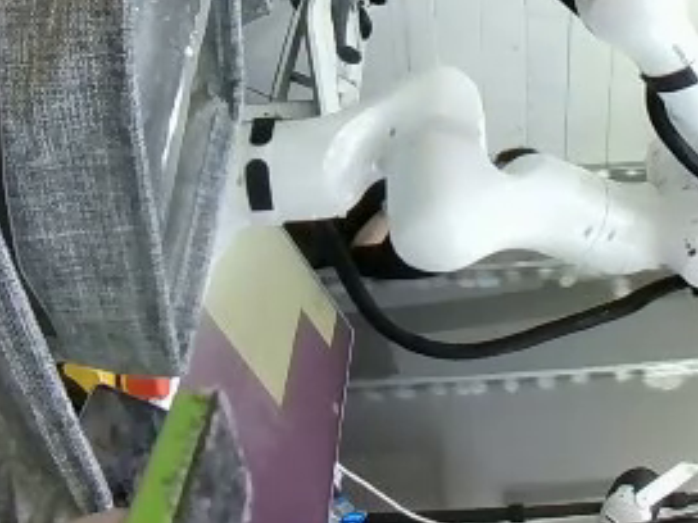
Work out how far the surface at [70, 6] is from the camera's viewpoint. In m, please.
0.323 m.
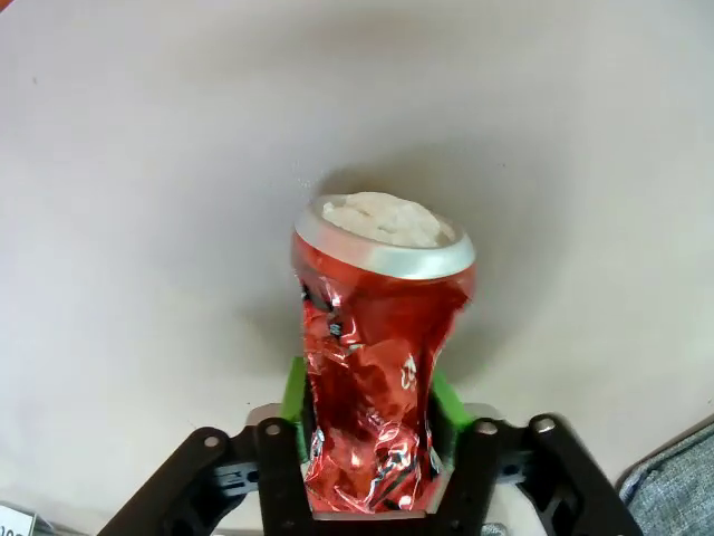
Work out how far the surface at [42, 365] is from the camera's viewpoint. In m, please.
0.176 m.
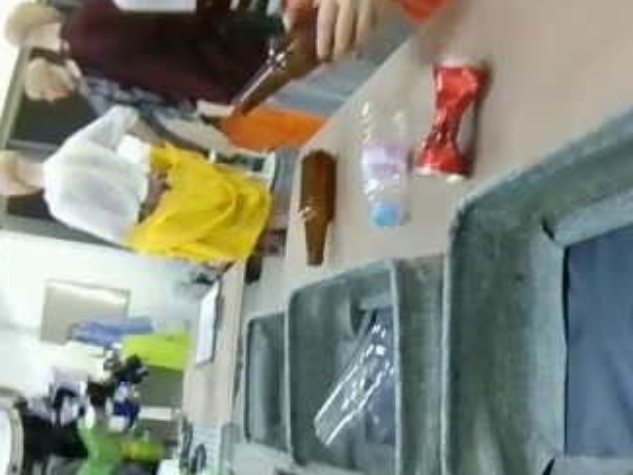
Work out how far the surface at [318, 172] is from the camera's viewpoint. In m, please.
1.119 m.
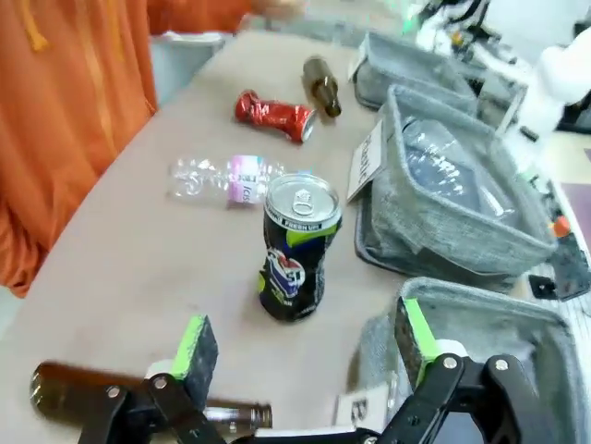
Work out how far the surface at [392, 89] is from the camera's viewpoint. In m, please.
0.467 m.
